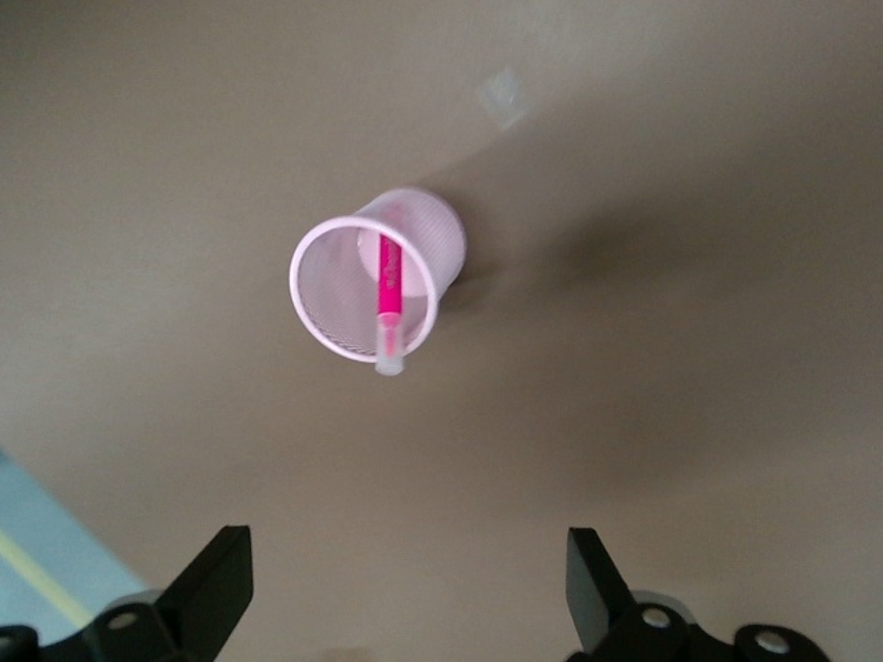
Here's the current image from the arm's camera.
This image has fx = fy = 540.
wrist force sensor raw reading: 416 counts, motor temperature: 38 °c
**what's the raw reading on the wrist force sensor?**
it's reading 416 counts.

**To line the hand up with the pink marker @ 388,308, how far left or right, and how far up or down in cm?**
Left: 2.3 centimetres / up: 6.6 centimetres.

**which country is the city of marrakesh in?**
marrakesh is in morocco.

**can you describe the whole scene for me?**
a pink mesh cup with a pink marker in it sits on a plain beige-brown surface, with soft shadows stretching off to the right. two black gripper fingers show at the bottom edge, and there's a light blue area with a yellow stripe in the lower left corner. a small clear, shiny patch is also visible on the surface above the cup.

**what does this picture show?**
it's a view past two black gripper fingers of a light pink mesh holder with a single pink marker inside, on a beige-brown surface.

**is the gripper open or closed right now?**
it's open, with a wide gap between the two fingers.

